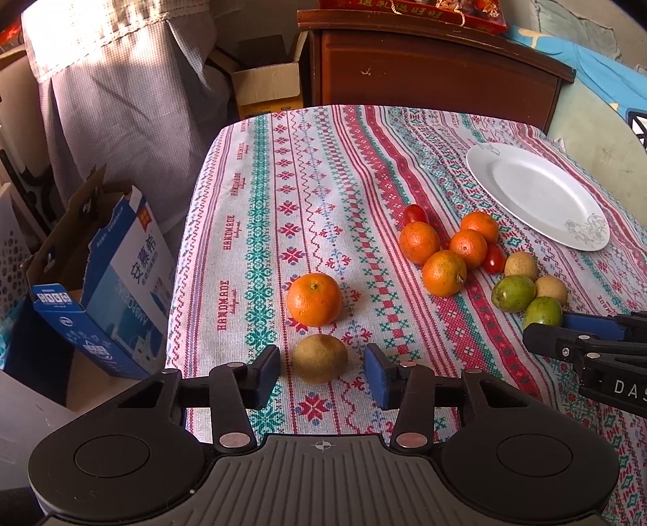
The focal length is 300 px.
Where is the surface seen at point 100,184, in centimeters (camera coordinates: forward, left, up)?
(38.9, 38.1, 16.1)

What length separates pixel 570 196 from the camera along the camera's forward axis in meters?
0.287

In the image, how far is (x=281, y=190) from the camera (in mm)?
271

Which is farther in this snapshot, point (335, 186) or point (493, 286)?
point (335, 186)

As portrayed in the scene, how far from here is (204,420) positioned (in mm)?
136

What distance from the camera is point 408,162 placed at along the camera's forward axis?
30.6 centimetres

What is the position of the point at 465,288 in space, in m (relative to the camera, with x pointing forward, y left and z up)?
(0.202, -0.102, -0.007)

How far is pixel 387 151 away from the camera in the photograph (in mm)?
325

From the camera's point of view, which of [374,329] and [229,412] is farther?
[374,329]

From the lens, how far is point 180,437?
57 millimetres

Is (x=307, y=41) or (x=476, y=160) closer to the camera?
(x=476, y=160)

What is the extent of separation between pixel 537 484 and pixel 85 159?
611mm

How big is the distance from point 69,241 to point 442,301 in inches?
19.83

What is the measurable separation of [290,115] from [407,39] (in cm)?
20.5

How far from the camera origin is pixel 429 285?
187 mm

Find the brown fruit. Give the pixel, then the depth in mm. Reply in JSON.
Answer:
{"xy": [320, 358], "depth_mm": 146}

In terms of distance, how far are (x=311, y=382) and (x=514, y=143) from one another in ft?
1.535

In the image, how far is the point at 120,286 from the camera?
1.230 ft
